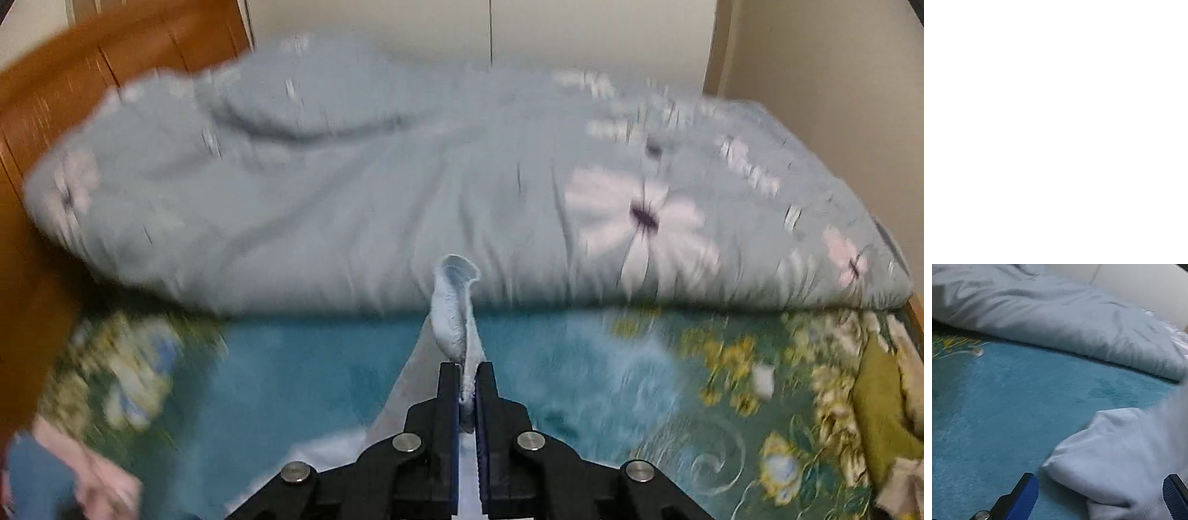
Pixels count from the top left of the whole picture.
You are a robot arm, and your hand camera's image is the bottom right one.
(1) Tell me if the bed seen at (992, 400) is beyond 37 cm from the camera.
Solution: no
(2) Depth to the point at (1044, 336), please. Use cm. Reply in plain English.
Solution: Looking through the camera, the point at (1044, 336) is about 34.2 cm away.
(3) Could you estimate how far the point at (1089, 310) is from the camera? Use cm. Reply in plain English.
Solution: The distance from the camera to the point at (1089, 310) is 44.3 cm.
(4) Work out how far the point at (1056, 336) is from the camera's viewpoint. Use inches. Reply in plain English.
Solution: The distance from the camera to the point at (1056, 336) is 13.6 in.
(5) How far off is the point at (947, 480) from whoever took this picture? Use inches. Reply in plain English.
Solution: The depth of the point at (947, 480) is 5.4 in.
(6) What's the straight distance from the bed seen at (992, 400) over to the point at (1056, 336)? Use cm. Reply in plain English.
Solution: The distance of the bed seen at (992, 400) from the point at (1056, 336) is about 17.7 cm.
